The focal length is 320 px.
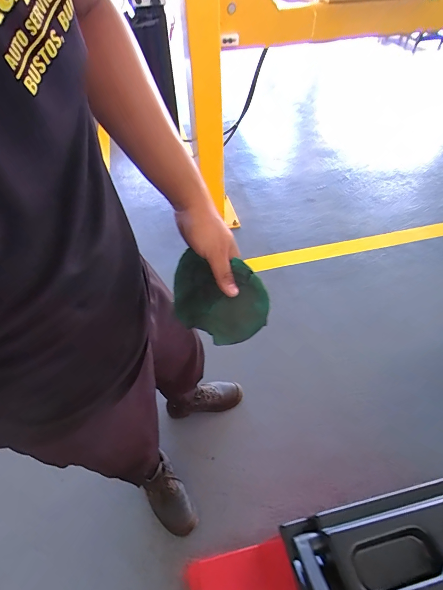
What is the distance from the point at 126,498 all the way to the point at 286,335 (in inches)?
36.49

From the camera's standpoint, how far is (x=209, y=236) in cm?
38.5

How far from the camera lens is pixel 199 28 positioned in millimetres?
1263

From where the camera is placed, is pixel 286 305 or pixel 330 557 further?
pixel 286 305

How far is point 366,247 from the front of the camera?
6.017ft

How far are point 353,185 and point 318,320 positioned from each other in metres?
1.22

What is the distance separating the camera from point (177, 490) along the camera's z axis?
3.344 ft

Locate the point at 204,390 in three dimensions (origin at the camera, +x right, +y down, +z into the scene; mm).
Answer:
(-64, 355, 1175)

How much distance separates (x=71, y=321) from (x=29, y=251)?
0.280ft

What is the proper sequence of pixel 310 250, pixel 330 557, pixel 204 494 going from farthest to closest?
pixel 310 250, pixel 204 494, pixel 330 557

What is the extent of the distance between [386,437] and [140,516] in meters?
0.99

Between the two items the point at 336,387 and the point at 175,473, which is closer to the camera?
the point at 175,473

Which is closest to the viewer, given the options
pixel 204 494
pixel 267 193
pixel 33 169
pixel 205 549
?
pixel 33 169

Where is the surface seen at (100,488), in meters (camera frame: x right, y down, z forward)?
(-0.399, 0.638, 1.043)

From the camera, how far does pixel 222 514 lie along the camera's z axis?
3.340 ft

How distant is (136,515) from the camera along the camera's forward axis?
1.01 metres

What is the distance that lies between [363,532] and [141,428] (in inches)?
15.49

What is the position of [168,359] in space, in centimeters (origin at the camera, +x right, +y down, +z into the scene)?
(-11.9, 14.4, 71.0)

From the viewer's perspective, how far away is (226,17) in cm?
132.7

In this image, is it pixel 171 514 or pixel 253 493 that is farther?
pixel 253 493

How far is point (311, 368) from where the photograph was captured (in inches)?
58.35

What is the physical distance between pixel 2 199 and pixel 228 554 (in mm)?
1131

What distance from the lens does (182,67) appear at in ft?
5.11
